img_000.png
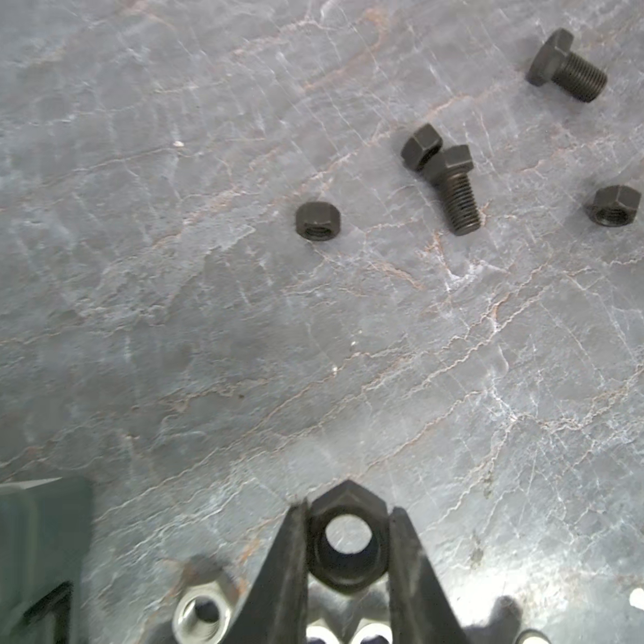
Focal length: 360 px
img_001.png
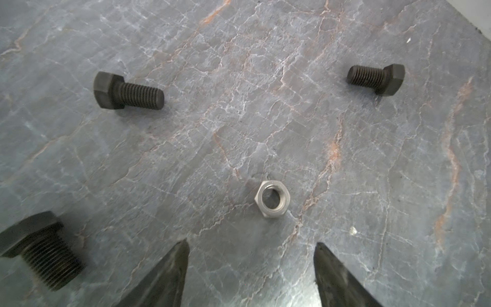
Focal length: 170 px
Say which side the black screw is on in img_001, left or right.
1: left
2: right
1
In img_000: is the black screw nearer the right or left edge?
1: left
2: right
2
